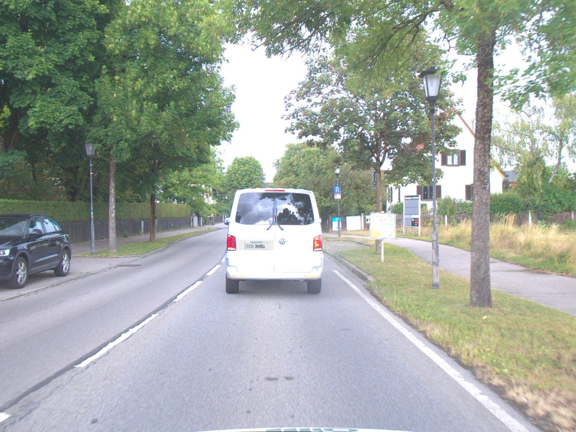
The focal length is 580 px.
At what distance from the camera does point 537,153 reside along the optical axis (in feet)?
132

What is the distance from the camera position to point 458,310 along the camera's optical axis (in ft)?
28.4

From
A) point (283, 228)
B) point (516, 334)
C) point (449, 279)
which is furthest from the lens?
point (449, 279)

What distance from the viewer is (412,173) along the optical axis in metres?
18.1

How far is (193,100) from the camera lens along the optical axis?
75.1ft

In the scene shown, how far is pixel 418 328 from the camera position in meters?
7.94

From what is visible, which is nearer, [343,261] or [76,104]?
[343,261]

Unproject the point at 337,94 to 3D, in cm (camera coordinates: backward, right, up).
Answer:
(-2121, 179, 423)

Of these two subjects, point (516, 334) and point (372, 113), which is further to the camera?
point (372, 113)

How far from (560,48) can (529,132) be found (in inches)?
1412

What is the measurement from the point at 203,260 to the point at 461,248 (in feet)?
34.4

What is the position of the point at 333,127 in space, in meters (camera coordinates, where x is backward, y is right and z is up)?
(-17.95, 1.41, 2.60)

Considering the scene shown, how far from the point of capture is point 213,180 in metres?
60.1

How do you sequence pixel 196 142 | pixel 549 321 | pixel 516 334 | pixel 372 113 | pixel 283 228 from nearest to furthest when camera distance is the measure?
pixel 516 334 → pixel 549 321 → pixel 283 228 → pixel 372 113 → pixel 196 142

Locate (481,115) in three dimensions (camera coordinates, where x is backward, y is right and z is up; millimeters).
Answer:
(-8636, 2864, 1425)

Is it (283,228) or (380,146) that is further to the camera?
(380,146)

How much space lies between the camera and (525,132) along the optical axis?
3974 cm

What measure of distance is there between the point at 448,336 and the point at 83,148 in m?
21.5

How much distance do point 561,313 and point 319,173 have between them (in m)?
35.9

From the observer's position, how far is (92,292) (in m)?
11.9

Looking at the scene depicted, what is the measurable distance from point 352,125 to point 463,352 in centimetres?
1183

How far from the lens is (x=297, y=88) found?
70.1 feet

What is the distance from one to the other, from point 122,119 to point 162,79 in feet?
7.42
